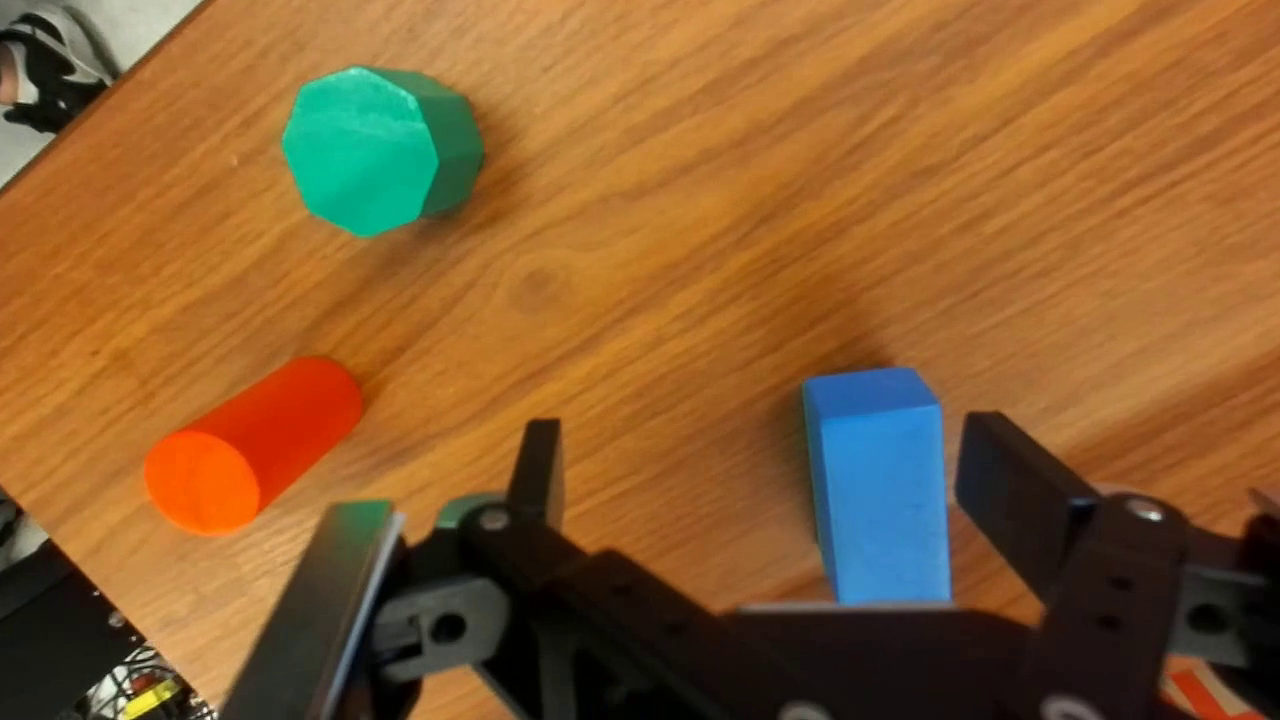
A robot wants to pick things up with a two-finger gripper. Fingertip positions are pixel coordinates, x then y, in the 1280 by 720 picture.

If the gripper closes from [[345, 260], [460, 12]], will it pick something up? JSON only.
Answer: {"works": true}

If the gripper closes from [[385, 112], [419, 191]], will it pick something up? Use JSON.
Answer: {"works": false, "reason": "too_narrow"}

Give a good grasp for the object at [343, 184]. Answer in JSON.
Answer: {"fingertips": [[385, 31], [428, 260]]}

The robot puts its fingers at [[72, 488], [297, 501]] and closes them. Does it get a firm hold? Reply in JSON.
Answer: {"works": false, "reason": "finger_hits_object"}

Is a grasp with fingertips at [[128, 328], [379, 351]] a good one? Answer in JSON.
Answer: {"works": false, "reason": "slips"}

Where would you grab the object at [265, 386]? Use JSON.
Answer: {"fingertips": [[210, 365], [328, 503]]}

